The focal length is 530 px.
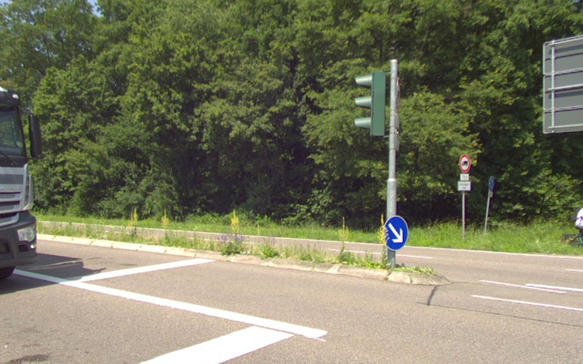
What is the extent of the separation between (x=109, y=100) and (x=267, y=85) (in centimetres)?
2290

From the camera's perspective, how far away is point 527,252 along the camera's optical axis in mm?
16621

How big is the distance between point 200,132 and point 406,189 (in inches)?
503

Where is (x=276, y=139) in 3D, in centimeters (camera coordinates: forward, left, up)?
(3040, 92, 240)

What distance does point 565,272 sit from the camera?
1166 centimetres

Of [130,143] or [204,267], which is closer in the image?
[204,267]

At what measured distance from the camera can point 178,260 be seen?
10.8 m

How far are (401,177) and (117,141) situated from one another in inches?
847

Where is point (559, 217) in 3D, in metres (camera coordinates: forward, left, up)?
(26.88, -12.65, -1.64)

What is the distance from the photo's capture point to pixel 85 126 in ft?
147

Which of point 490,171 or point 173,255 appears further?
point 490,171

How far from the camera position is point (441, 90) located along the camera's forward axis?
26142mm

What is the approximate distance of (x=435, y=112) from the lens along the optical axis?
81.2 feet

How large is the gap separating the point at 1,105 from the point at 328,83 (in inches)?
966

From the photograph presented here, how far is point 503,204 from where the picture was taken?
2805cm

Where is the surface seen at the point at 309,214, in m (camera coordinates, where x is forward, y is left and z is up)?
(30.63, -0.97, -1.80)

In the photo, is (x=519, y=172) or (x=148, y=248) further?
(x=519, y=172)

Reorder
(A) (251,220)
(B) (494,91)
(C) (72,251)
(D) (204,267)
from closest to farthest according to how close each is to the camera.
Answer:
1. (D) (204,267)
2. (C) (72,251)
3. (B) (494,91)
4. (A) (251,220)

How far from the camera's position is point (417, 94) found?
24.6 m

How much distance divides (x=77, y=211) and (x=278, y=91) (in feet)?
65.3

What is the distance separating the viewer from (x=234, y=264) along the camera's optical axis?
10278 mm

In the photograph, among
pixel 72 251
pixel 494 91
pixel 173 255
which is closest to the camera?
pixel 173 255

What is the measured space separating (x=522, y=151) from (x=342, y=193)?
9129 mm
